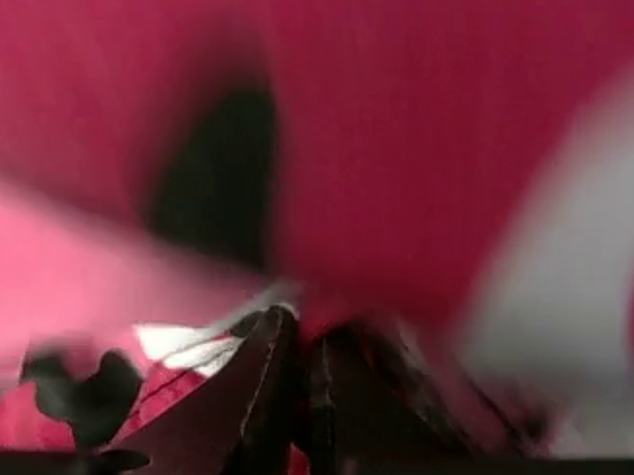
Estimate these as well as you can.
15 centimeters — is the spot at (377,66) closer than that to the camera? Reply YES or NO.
YES.
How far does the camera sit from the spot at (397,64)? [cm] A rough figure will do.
Approx. 10 centimeters.
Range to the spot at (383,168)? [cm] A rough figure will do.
Approx. 11 centimeters.
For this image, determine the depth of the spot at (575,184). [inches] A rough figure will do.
Approx. 4 inches.
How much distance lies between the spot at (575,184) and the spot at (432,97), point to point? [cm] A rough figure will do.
Approx. 2 centimeters.
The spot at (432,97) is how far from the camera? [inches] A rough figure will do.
Approx. 4 inches.
